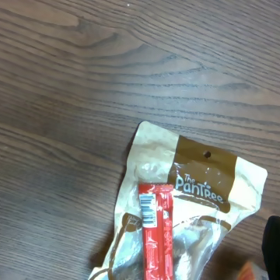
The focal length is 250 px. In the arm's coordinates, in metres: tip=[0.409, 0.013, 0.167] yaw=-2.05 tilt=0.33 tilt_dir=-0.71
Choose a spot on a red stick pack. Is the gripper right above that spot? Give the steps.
Red stick pack: at (156, 229)
Going straight down, the gripper lands at: (112, 149)
Error right in the image ≈ 0.042 m
Error up in the image ≈ -0.072 m
Image right, in the arm's axes = (cos(yaw), sin(yaw)) = (cos(-2.05), sin(-2.05)) = (-0.461, -0.887)
Image up, in the arm's axes = (-sin(yaw), cos(yaw)) = (0.887, -0.461)
Move = error right * image right + error up * image up = 0.042 * (-0.461, -0.887) + (-0.072) * (0.887, -0.461) = (-0.083, -0.004) m
Goal = tip + move = (0.409, 0.013) + (-0.083, -0.004) = (0.326, 0.009) m
Distance to move = sqrt((-0.083)^2 + (-0.004)^2) = 0.083 m
Lined up (within 0.02 m)? 0.083 >= 0.02, so no
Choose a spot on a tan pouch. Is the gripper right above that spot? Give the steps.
Tan pouch: at (208, 183)
Going straight down, the gripper lands at: (112, 149)
Error right in the image ≈ 0.096 m
Error up in the image ≈ -0.031 m
Image right, in the arm's axes = (cos(yaw), sin(yaw)) = (cos(-2.05), sin(-2.05)) = (-0.461, -0.887)
Image up, in the arm's axes = (-sin(yaw), cos(yaw)) = (0.887, -0.461)
Move = error right * image right + error up * image up = 0.096 * (-0.461, -0.887) + (-0.031) * (0.887, -0.461) = (-0.072, -0.071) m
Goal = tip + move = (0.409, 0.013) + (-0.072, -0.071) = (0.337, -0.058) m
Distance to move = sqrt((-0.072)^2 + (-0.071)^2) = 0.101 m
Lined up (within 0.02 m)? 0.101 >= 0.02, so no
